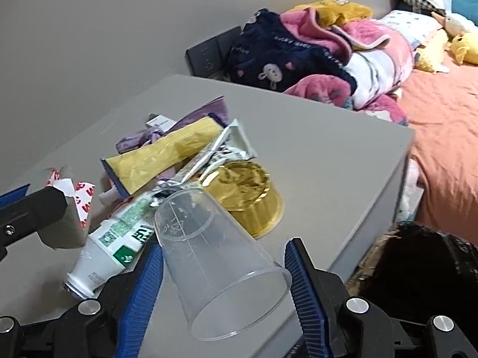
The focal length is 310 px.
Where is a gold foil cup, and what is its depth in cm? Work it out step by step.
Location: (241, 186)
Edge pixels: (221, 166), (277, 223)
Size in the image = sqrt((277 - 221)**2 + (223 - 166)**2) = 80 px
Real size ~ 7.6 cm
Depth = focal length * real size / size in the image = 310 * 7.6 / 80 = 29.4 cm
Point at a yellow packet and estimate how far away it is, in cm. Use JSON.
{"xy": [131, 171], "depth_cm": 27.0}
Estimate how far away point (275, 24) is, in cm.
60.3
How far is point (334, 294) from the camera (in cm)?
8.3
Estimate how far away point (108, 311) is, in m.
0.075
